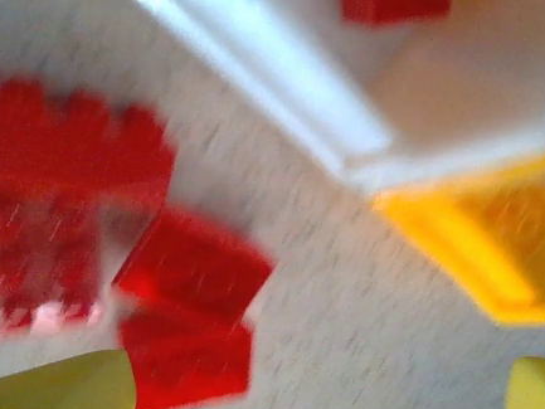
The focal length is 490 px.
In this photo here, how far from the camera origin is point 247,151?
0.598 ft

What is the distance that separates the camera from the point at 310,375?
0.791 ft

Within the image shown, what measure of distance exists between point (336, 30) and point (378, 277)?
0.117 m

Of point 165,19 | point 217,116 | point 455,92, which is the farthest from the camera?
point 217,116

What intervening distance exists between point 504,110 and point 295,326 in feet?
0.444

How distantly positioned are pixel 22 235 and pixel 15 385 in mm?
74

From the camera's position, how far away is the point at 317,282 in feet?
0.720

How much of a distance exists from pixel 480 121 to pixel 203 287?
0.344ft

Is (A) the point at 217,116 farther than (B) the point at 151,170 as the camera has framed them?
Yes

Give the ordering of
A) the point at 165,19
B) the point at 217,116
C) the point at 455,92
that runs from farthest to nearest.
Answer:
the point at 217,116 > the point at 455,92 > the point at 165,19

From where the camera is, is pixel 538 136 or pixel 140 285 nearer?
pixel 538 136

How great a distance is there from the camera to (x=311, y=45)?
0.420 ft

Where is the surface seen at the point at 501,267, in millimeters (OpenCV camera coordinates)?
(96, 26, 198)

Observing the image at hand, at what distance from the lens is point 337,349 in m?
0.241

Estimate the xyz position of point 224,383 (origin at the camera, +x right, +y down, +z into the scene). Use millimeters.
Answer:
(-18, 69, 193)

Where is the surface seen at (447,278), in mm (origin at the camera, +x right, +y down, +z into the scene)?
(92, 39, 251)

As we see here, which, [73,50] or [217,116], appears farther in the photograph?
[217,116]

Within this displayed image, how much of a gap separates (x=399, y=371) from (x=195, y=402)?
0.127 m

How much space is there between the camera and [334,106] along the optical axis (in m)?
0.138

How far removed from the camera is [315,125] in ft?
0.472

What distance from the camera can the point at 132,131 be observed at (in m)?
0.138

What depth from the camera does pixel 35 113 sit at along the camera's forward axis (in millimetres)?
127

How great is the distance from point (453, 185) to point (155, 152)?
0.088 metres
